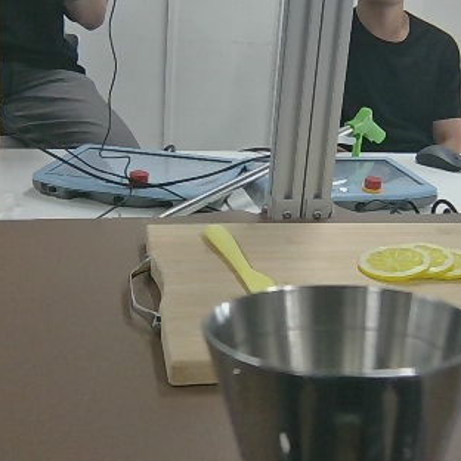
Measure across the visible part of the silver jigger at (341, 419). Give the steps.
Actual size ≈ 4.3 cm
Endpoints: (231, 419), (455, 419)
Apparent size = 455 - 231 = 224 px
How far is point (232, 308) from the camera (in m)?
0.151
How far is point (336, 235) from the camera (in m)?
0.631
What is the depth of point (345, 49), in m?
0.661
